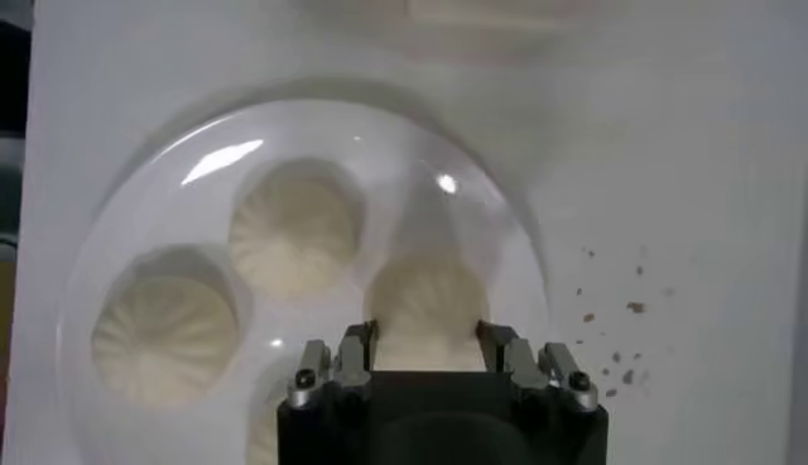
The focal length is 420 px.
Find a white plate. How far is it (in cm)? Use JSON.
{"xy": [431, 205], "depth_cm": 29.2}
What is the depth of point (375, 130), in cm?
27.4
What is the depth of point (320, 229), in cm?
25.0
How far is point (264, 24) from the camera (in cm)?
28.8
